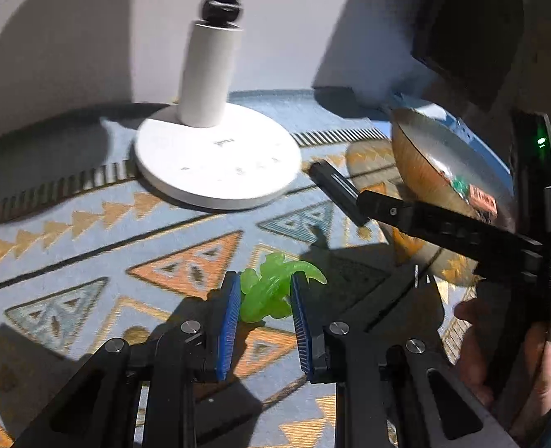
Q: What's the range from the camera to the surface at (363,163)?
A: 30.6 centimeters
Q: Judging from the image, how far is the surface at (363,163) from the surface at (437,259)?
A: 15.1 centimeters
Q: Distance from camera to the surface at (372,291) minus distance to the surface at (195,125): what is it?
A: -3.6 centimeters
